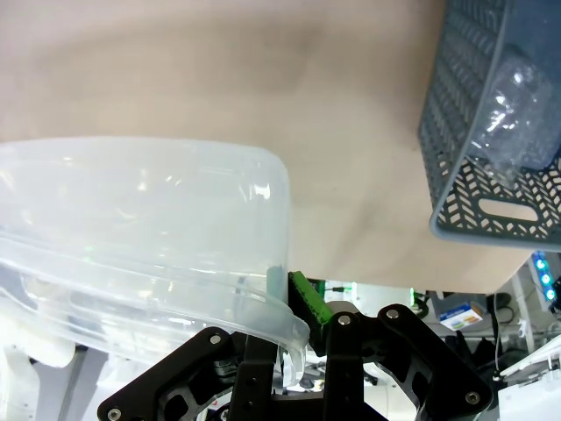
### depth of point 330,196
397 millimeters

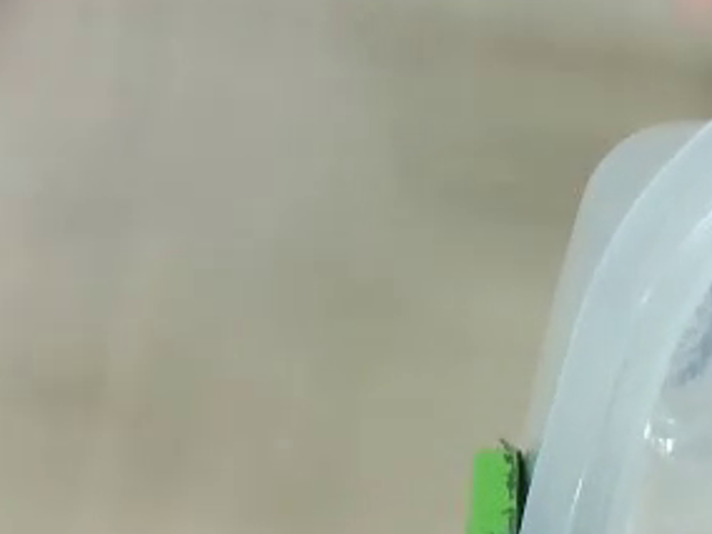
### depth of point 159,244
347 millimeters

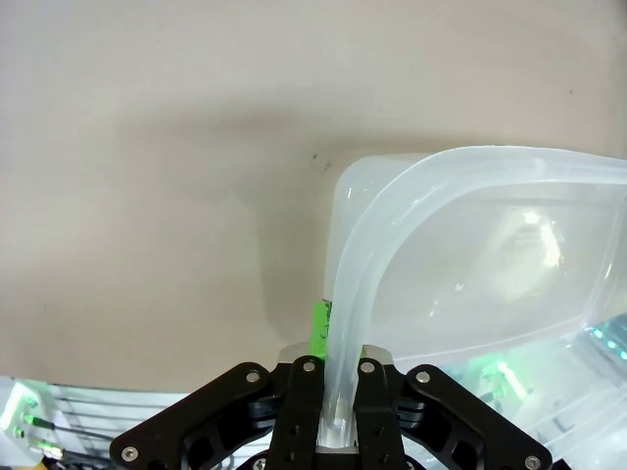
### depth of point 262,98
164 millimeters

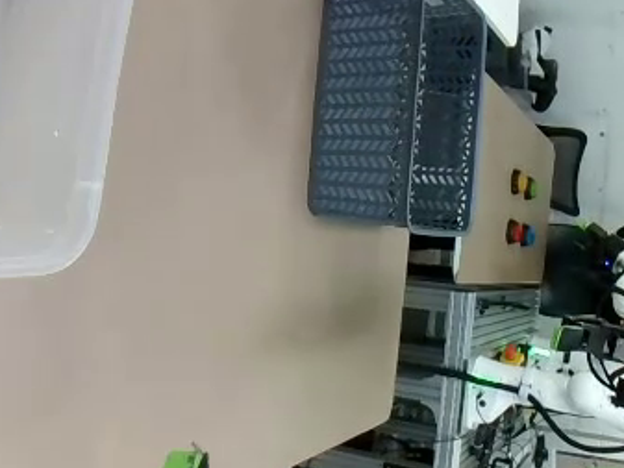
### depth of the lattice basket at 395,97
702 millimeters

